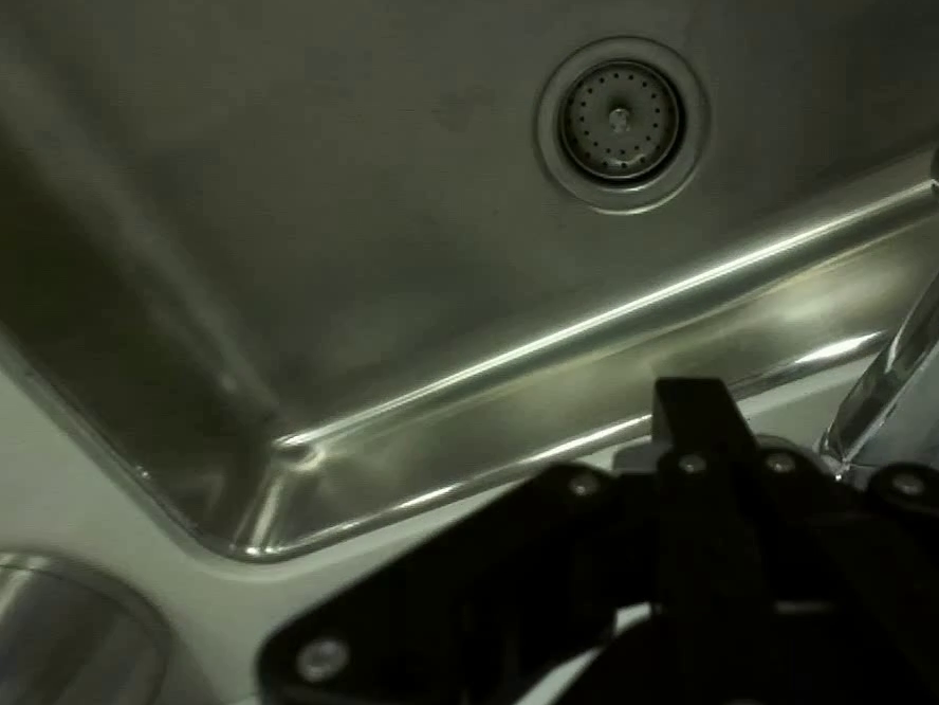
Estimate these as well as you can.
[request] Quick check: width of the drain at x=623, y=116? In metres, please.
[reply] 0.11 metres
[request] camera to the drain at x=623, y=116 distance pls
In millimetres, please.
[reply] 509 millimetres
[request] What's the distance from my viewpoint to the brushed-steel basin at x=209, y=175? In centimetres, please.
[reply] 53 centimetres
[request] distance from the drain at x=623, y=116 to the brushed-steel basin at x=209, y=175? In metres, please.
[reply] 0.28 metres
